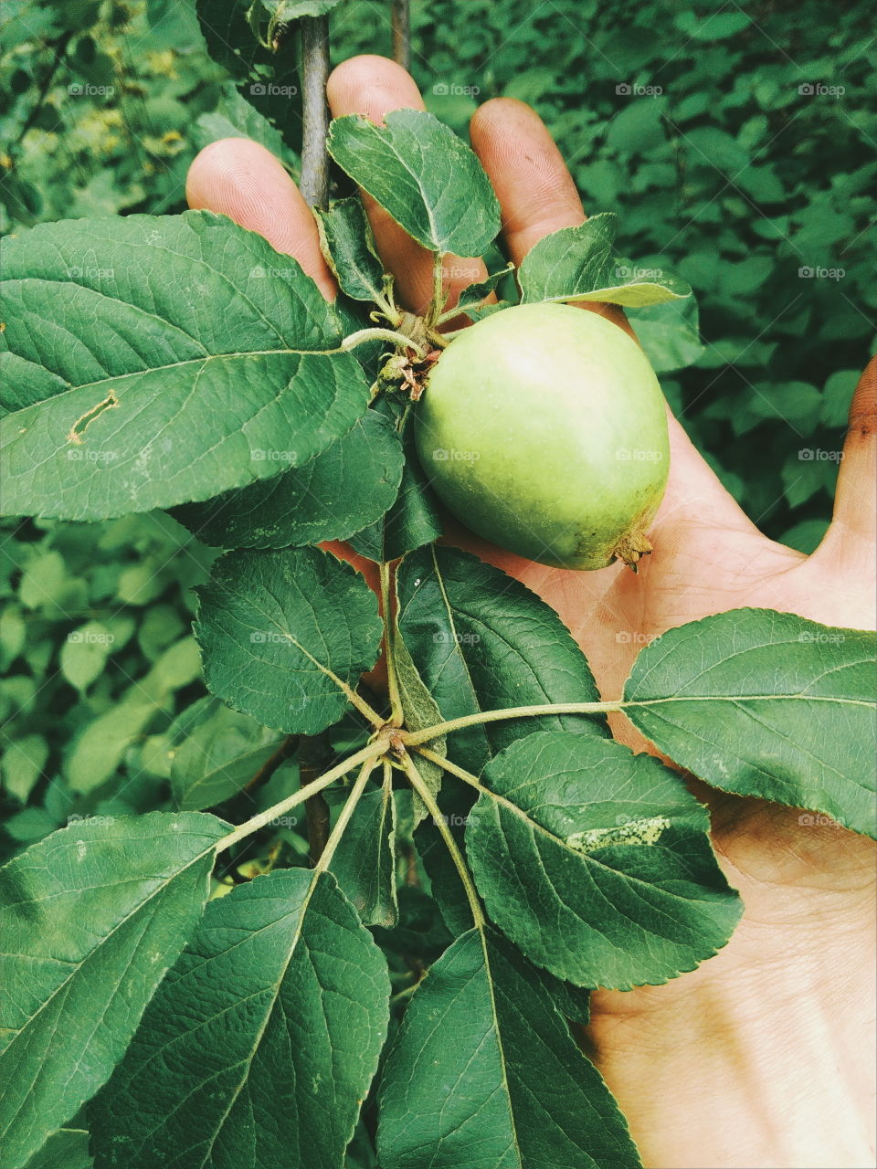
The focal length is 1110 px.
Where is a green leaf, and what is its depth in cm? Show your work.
Location: (599, 862)
Edge pixels: (489, 763), (706, 957)
Span in pixels = √((706 − 489)² + (957 − 763)²) = 291 px
Physical span ≈ 4.3 cm
Depth = focal length × physical span / span in pixels = 1110 × 4.3 / 291 = 16.4 cm
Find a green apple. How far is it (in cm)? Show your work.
Location: (548, 435)
Edge pixels: (474, 325), (635, 563)
Span in pixels = √((635 − 474)² + (563 − 325)²) = 287 px
Physical span ≈ 4.5 cm
Depth = focal length × physical span / span in pixels = 1110 × 4.5 / 287 = 17.4 cm
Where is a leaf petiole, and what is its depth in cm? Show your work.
Location: (505, 713)
Edge pixels: (402, 734), (622, 701)
Span in pixels = √((622 − 402)² + (734 − 701)²) = 222 px
Physical span ≈ 3.5 cm
Depth = focal length × physical span / span in pixels = 1110 × 3.5 / 222 = 17.5 cm
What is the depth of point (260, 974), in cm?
16.2
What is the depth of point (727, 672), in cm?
17.3
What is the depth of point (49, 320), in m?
0.155
